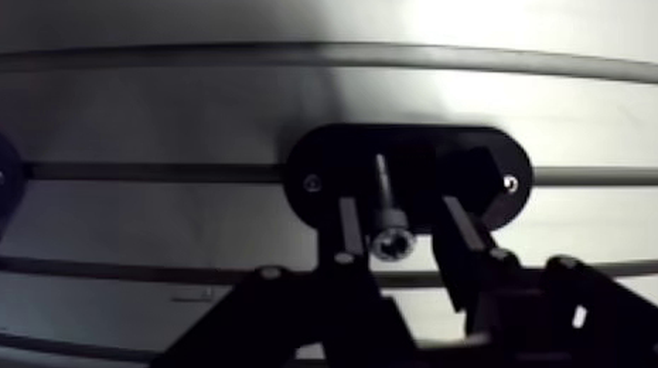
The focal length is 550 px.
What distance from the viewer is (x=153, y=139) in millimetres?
218

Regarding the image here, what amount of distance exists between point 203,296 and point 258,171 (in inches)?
2.59

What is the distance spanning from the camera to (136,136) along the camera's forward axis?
21.7 centimetres

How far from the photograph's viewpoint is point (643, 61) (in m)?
0.213

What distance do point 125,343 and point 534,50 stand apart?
0.236 meters

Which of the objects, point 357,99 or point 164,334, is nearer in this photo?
point 357,99

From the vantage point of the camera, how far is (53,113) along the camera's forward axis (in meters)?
0.212

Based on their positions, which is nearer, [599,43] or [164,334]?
[599,43]

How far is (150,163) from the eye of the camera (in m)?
0.226

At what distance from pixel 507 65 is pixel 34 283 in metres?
0.246

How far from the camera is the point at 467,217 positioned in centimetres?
16.5

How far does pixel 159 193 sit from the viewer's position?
22.6 centimetres

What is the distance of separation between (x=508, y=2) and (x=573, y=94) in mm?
50

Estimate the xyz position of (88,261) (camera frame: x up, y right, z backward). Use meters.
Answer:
(-0.037, -0.113, -0.237)

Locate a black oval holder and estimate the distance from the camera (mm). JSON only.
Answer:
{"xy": [336, 157], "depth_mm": 213}

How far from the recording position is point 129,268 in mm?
244

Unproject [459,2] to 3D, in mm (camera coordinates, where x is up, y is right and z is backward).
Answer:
(71, 52, -202)

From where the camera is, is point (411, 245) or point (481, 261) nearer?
point (481, 261)
